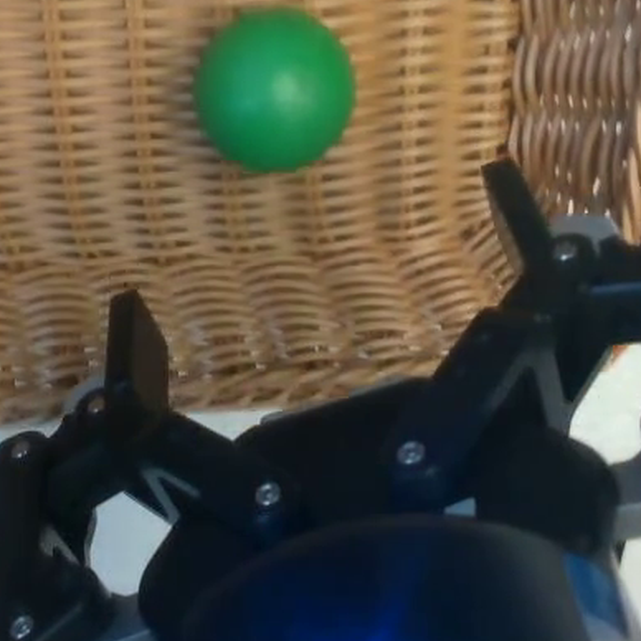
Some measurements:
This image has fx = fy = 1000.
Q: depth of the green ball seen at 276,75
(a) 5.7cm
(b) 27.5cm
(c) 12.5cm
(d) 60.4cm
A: (b)
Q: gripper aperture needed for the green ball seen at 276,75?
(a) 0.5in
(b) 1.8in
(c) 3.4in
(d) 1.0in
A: (b)
